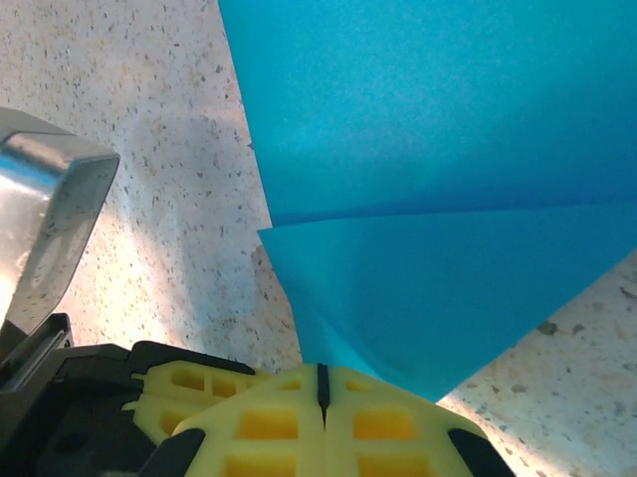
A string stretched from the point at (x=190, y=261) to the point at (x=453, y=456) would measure 0.130 m.
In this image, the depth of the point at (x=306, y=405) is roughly 0.070 m.
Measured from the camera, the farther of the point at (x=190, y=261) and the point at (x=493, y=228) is the point at (x=190, y=261).
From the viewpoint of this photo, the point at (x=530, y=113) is 0.069 m away.
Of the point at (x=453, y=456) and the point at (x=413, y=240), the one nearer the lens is the point at (x=453, y=456).
